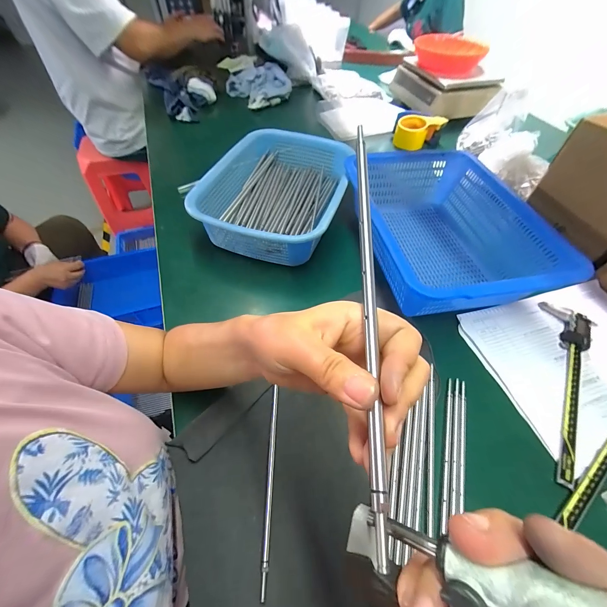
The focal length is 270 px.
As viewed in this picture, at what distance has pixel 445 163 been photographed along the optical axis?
54.5cm

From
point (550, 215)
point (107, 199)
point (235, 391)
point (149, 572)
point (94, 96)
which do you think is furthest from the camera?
point (107, 199)

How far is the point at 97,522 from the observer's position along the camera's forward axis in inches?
7.08

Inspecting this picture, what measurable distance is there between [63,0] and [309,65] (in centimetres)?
64.1

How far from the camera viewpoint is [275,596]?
0.254 m

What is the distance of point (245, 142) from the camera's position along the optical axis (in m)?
0.563

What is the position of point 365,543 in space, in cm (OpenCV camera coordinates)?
(2.9, 11.2, 12.8)

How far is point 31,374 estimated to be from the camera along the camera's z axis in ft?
0.585

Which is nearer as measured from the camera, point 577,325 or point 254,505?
point 254,505

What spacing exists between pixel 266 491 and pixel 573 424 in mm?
387

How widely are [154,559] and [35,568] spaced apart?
0.080 metres

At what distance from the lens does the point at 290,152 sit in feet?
2.002

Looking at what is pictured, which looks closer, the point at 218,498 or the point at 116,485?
the point at 116,485

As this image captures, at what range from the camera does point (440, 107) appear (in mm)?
797

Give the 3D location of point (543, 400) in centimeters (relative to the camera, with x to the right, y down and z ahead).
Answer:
(31.9, 12.9, 36.4)

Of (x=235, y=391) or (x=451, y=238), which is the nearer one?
(x=235, y=391)

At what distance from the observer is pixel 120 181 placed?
1373 mm

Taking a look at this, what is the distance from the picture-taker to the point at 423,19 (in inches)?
47.01

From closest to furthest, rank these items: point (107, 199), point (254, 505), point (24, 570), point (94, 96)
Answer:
point (24, 570) → point (254, 505) → point (94, 96) → point (107, 199)

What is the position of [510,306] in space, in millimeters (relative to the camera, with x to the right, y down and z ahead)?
(341, 5, 451)

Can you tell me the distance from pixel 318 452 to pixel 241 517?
0.103 metres

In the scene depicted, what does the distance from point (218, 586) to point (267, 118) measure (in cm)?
102.1

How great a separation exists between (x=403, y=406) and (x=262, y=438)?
9.58 inches
